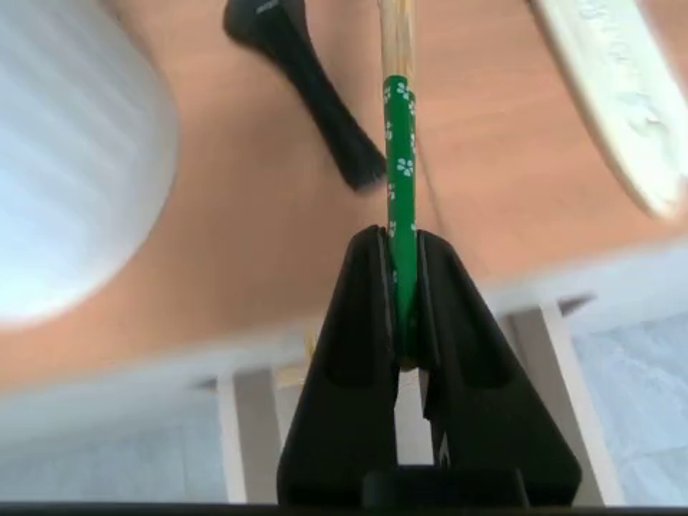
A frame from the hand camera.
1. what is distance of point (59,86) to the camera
18.1 centimeters
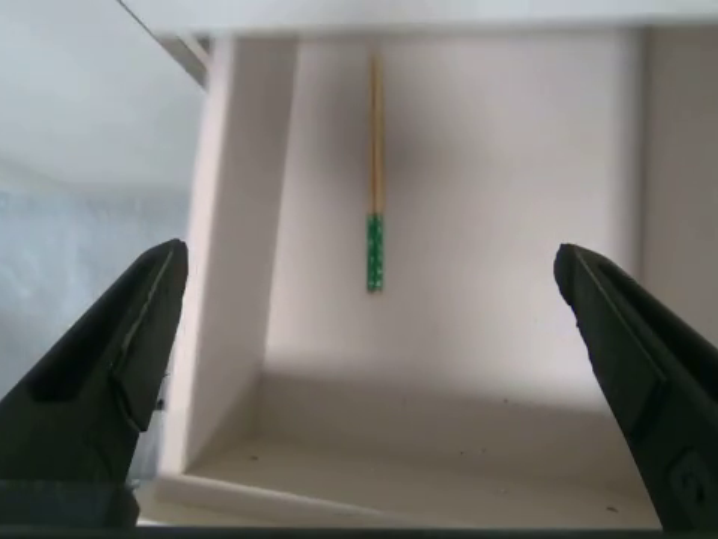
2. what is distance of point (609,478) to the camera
41.1 centimeters
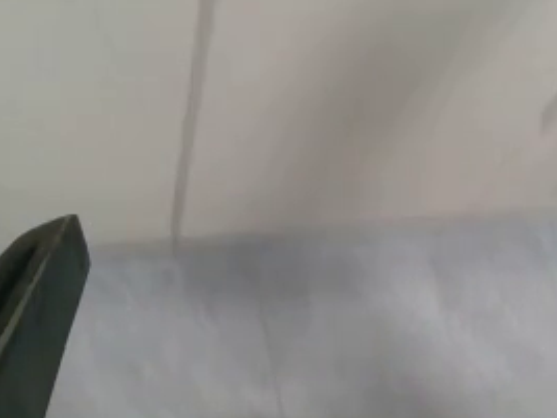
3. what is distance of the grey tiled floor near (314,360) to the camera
88.8 centimeters
